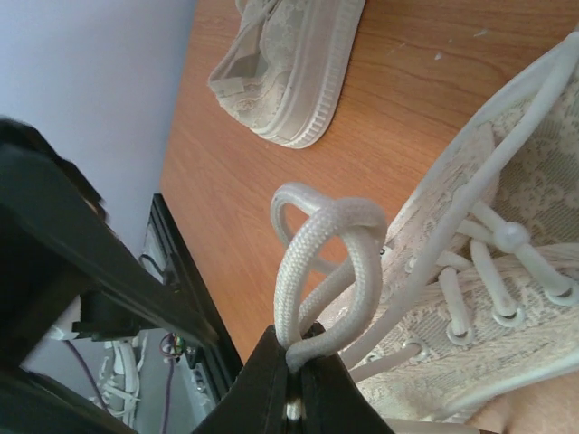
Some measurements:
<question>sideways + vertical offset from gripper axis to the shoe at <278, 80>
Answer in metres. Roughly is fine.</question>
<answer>Left: 0.01 metres / up: 0.05 metres</answer>
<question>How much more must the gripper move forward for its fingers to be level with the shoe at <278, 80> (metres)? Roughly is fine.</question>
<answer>Approx. 0.20 metres</answer>
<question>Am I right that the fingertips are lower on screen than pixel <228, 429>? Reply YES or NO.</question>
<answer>NO</answer>
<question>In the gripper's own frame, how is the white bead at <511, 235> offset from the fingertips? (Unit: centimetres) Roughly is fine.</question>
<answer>Right: 7 centimetres / up: 2 centimetres / forward: 2 centimetres</answer>
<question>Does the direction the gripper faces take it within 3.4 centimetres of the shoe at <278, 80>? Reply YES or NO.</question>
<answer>NO</answer>
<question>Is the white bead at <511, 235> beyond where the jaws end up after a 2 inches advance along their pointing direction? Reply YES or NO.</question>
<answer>NO</answer>
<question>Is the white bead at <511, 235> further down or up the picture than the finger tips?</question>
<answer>Up</answer>
